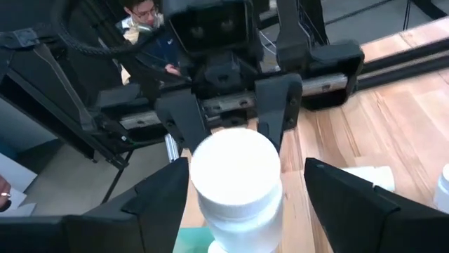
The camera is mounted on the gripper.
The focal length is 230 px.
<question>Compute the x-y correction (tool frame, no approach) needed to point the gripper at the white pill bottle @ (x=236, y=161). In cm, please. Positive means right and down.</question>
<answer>[-0.7, -1.1]</answer>
